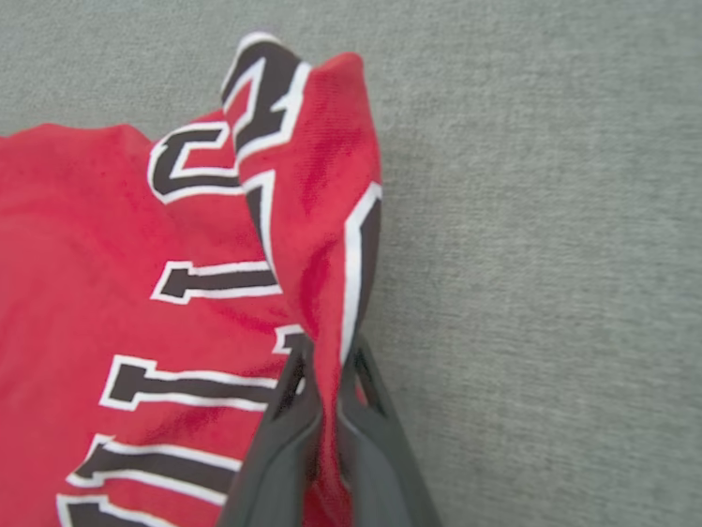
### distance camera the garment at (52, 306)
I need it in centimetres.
About 13.7 cm

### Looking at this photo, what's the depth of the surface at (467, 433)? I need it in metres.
About 0.106 m

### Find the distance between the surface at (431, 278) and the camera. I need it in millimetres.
About 119 mm

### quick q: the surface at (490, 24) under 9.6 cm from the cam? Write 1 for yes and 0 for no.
0

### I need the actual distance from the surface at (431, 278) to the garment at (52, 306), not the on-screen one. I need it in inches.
About 4.5 in

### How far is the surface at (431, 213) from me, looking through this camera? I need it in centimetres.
About 12.4 cm

